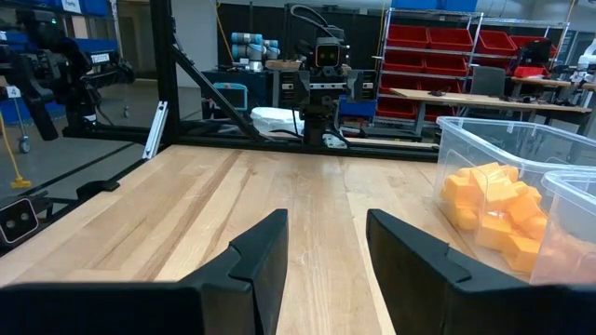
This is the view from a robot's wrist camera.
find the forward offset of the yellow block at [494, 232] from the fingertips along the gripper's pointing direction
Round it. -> 26 cm.
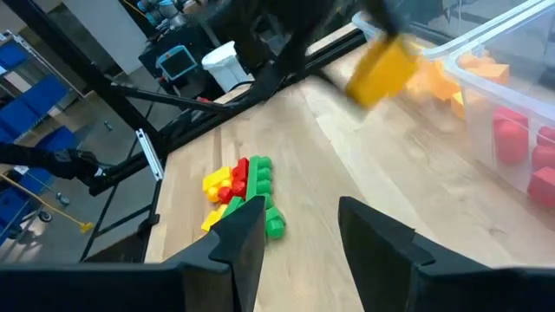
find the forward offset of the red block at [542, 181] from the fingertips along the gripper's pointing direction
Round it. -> 16 cm.
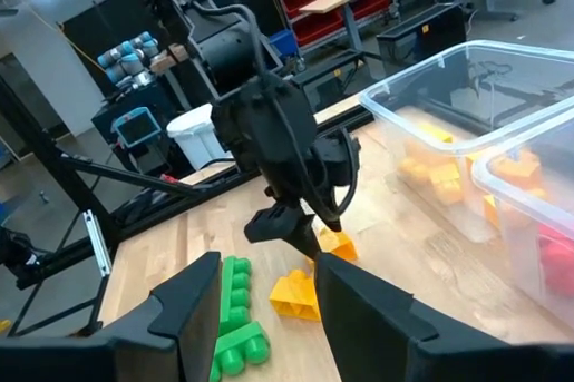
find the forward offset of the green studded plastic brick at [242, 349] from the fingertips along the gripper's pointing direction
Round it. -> 25 cm.
